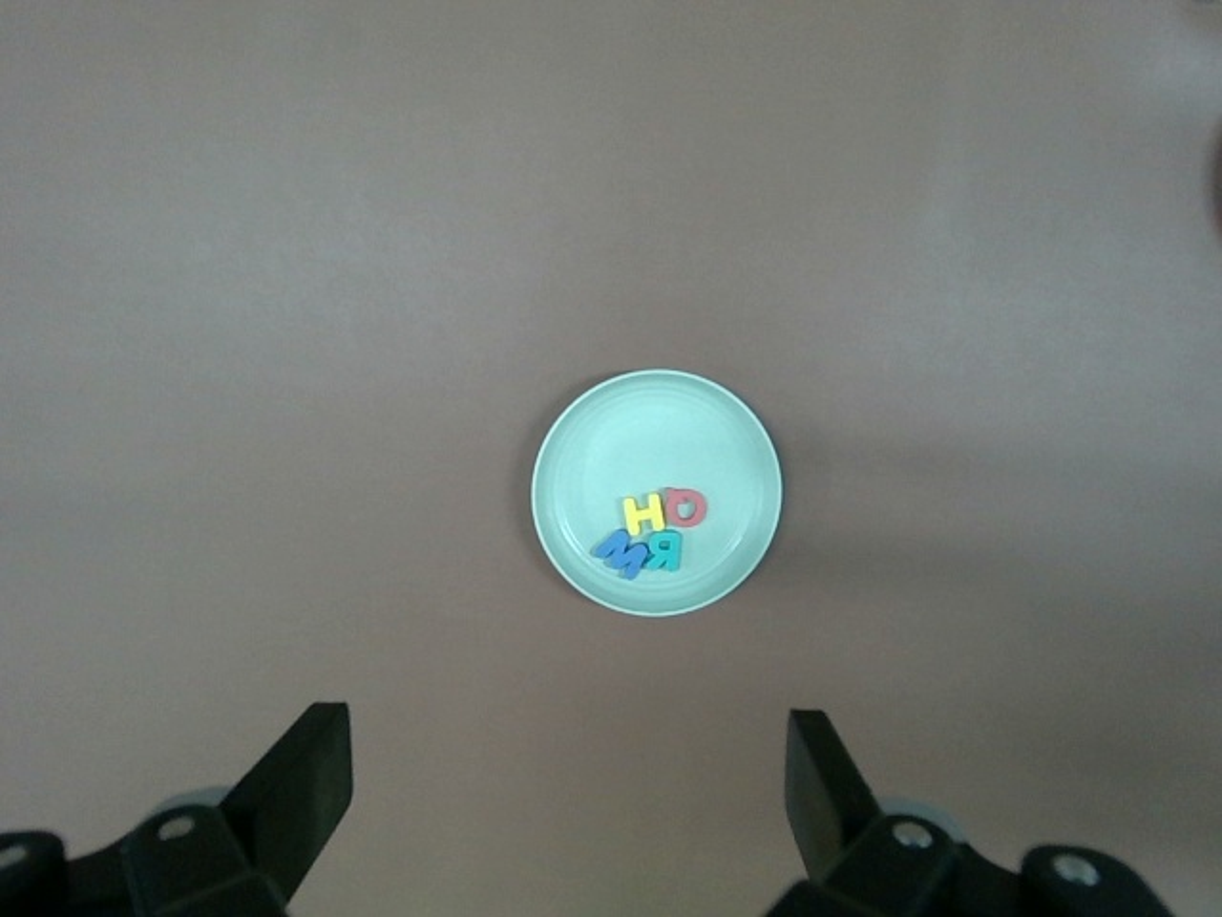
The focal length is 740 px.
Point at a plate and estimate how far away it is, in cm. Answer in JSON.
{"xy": [669, 440], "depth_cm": 60.6}
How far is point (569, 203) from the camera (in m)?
0.577
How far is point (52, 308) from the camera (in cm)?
56.7
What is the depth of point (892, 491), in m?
0.628
